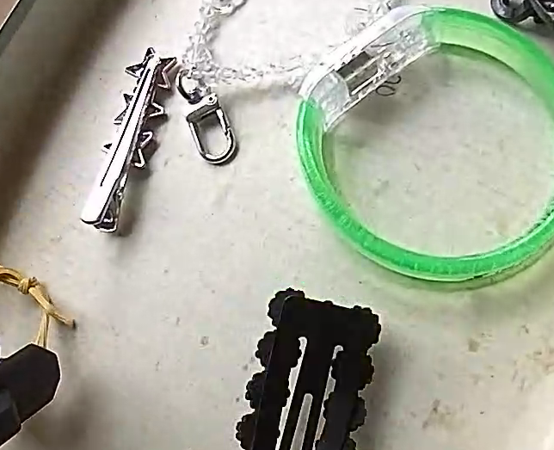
(1) What's the distance from my viewpoint to the surface at (x=49, y=374)?
Solution: Roughly 14.0 centimetres from the viewpoint.
(2) is the surface at (x=427, y=88) closer than 6.1 centimetres to the camera
Solution: No
(3) Camera distance of the surface at (x=460, y=334)?
Solution: I'd say 12.8 centimetres.
